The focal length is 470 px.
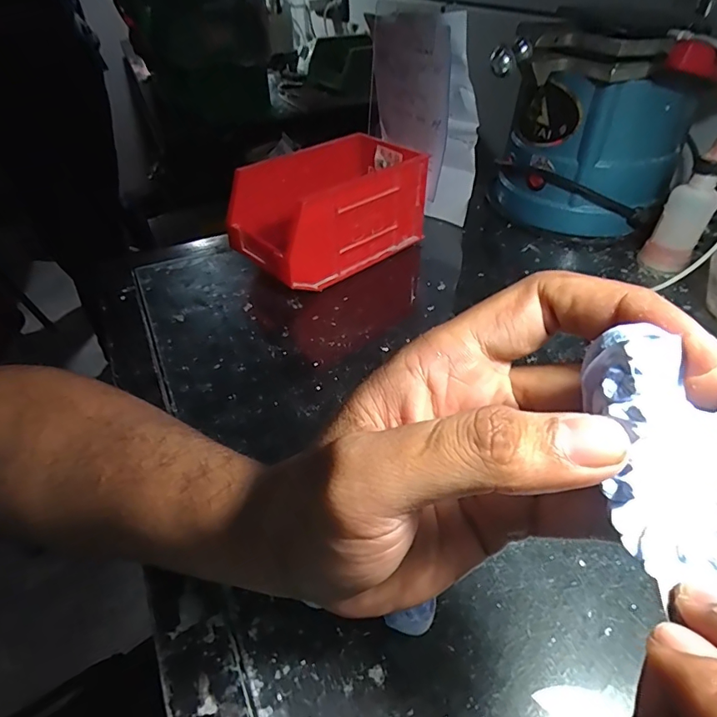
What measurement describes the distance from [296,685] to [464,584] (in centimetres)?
8.9

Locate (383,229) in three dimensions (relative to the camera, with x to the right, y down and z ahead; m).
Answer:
(0.023, -0.122, 0.448)

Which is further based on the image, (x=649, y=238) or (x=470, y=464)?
(x=649, y=238)

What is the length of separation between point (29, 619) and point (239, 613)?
3.683 feet

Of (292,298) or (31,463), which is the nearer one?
(31,463)

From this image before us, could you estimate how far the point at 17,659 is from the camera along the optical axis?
998mm

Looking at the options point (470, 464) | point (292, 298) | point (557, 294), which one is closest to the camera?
point (470, 464)

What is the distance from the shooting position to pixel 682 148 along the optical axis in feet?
1.516

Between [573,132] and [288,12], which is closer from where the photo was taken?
[573,132]

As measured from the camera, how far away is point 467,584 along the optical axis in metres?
0.234

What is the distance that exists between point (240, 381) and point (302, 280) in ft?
0.367

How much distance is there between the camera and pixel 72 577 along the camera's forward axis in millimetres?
1068

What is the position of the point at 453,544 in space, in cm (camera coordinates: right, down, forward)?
(3.2, 6.3, 16.1)

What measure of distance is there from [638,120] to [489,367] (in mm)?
408

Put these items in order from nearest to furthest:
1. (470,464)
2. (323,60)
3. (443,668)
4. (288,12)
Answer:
(470,464), (443,668), (323,60), (288,12)

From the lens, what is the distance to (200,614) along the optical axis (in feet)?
0.750

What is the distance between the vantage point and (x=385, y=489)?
11.4cm

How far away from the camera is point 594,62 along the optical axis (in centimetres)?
39.7

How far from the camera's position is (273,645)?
0.712 ft

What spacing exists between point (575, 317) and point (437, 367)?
0.138 ft

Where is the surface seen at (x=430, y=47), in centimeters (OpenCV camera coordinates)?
(5.9, -25.5, 38.9)

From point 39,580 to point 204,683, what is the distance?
3.644 feet

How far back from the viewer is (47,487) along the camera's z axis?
21.8 cm
